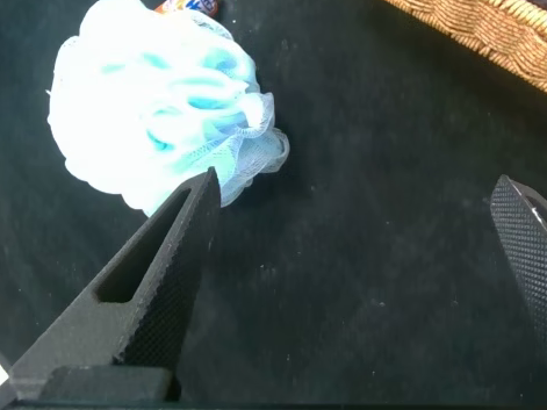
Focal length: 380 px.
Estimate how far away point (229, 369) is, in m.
0.290
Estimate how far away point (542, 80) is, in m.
0.233
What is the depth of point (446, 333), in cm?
24.9
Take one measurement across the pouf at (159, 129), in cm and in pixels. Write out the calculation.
True size: about 12.3 cm
Edges: (123, 198), (216, 22)
Apparent size = sqrt((216 - 123)^2 + (198 - 22)^2) = 199 px
